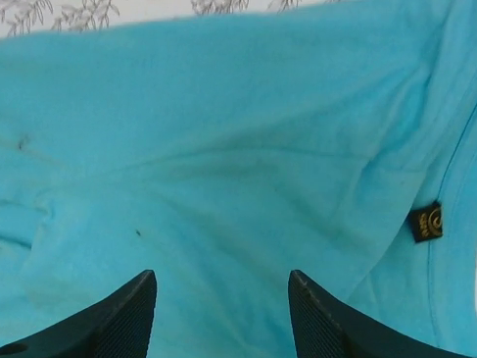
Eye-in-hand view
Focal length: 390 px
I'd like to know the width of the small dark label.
about 14 mm

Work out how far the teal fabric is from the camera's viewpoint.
about 201 mm

